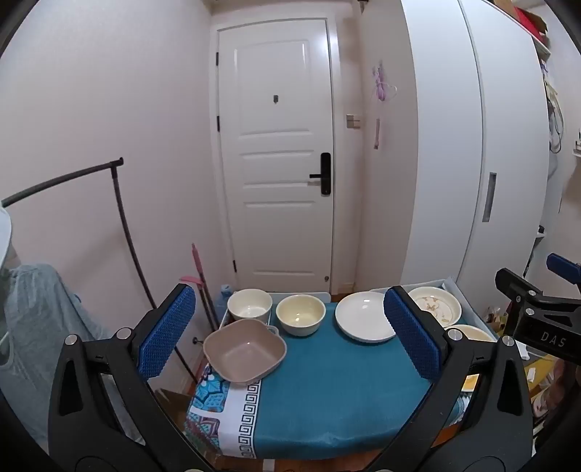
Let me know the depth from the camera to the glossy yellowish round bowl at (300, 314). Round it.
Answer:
2 feet
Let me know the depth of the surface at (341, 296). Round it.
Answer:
6 feet
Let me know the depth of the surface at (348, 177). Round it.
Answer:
5 feet
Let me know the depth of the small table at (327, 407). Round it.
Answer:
1 foot
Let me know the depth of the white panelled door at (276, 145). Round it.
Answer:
5 feet
